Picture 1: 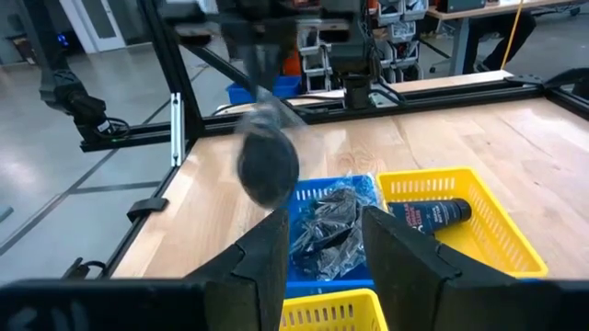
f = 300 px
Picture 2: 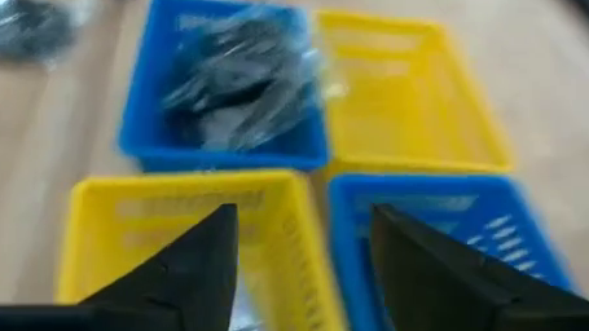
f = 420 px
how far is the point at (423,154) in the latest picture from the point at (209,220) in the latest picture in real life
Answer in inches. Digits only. 10.4
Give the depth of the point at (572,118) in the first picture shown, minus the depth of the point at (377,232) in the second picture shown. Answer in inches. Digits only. 16.0
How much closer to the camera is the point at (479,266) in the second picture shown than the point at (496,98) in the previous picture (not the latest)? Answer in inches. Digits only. 20.6
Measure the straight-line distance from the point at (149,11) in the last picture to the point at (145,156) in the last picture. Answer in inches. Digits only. 5.1
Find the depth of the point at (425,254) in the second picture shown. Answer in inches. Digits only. 3.1
